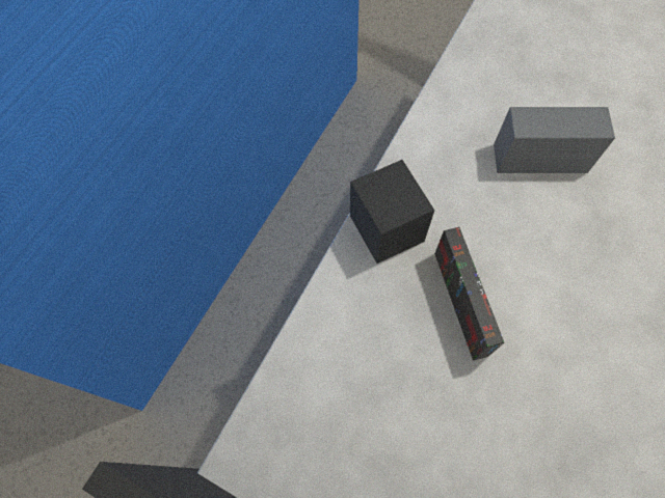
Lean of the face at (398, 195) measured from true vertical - 90°
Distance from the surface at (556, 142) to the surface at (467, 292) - 22.8 centimetres
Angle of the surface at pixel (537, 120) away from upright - 90°
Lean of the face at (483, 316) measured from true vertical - 89°
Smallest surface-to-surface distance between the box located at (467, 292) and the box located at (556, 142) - 13.3 centimetres
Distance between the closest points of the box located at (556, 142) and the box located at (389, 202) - 13.6 centimetres
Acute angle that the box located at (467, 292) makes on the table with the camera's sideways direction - 76°
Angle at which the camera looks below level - 67°
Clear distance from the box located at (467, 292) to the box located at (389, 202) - 2.0 centimetres
